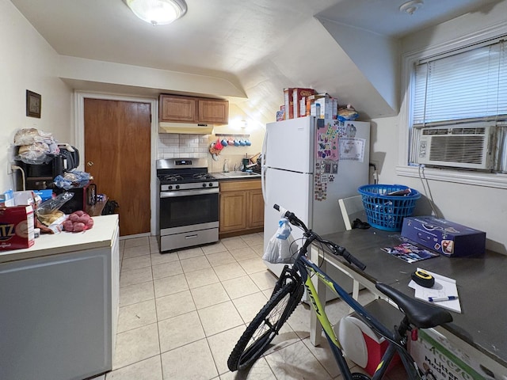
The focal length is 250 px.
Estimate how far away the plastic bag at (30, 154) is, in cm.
178.6
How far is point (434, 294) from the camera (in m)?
1.084
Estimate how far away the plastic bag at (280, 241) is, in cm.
152.5
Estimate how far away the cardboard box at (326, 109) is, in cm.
230.1
